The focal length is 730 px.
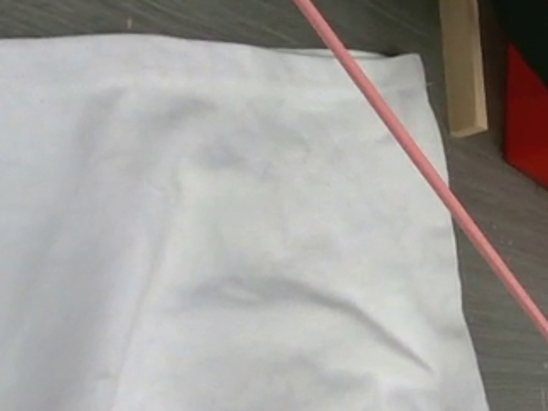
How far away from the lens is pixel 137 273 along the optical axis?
0.916 ft

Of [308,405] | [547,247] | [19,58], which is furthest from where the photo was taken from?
[547,247]

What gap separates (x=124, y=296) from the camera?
27.7 cm

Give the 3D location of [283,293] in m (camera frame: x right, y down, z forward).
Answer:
(0.005, 0.039, 0.328)

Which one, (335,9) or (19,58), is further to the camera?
(335,9)

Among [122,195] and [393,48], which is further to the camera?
[393,48]

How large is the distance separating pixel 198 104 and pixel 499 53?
0.236 meters

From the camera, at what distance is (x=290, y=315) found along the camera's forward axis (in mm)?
331

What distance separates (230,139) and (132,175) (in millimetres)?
46

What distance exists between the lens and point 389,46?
381 mm

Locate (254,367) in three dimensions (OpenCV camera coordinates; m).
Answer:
(-0.007, 0.070, 0.319)

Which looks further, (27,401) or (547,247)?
(547,247)

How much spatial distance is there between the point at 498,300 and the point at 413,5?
0.193m

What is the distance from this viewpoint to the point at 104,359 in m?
0.274

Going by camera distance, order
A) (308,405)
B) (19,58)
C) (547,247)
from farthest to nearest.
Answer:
(547,247), (308,405), (19,58)

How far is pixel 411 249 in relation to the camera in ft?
1.274

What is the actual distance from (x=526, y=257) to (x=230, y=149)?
0.853 ft

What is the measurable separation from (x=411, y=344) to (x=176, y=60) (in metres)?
0.205

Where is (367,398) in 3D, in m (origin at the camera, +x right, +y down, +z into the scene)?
(0.049, 0.099, 0.373)

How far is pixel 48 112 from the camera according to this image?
256mm

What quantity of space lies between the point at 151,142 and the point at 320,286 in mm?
111

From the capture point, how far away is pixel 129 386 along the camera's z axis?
11.04 inches

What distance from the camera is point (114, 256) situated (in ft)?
0.897
